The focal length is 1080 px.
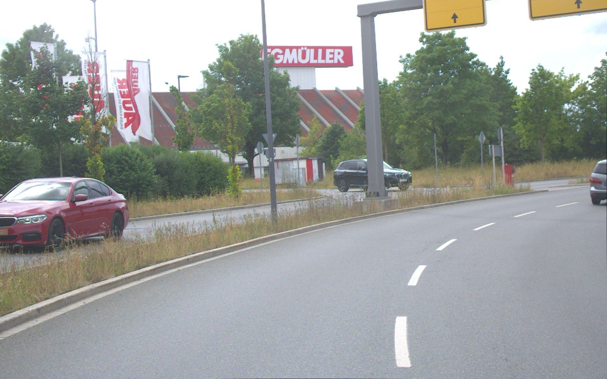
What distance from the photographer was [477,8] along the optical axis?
3350cm

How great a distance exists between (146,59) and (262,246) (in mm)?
35759

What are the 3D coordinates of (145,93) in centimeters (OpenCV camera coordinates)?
(-796, -465, 5531)

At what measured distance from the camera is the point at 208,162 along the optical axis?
52475 mm

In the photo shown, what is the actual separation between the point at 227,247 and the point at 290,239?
120 inches

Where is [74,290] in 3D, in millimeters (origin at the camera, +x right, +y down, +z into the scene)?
(-2785, 1282, 13277)

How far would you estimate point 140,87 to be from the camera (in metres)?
59.6

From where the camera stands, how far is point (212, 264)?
17.4m

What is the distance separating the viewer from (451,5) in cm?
3386

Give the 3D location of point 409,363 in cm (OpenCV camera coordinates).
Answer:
(87, 143, 875)

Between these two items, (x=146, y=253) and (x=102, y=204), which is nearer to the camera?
(x=146, y=253)

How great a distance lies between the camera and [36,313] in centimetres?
1098

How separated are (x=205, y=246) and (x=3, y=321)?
928 cm

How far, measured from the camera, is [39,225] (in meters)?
21.6

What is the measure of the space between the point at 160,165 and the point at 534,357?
39968 millimetres

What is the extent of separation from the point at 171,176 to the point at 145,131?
6.64 metres

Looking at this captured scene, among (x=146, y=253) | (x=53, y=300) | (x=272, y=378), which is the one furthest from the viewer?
(x=146, y=253)

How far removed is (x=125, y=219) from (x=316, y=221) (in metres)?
5.46

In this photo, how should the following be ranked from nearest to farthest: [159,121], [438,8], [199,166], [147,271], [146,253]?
[147,271], [146,253], [438,8], [199,166], [159,121]

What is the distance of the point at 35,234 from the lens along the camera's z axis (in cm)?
2185

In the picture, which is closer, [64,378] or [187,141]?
[64,378]

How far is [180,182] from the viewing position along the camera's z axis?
165 feet
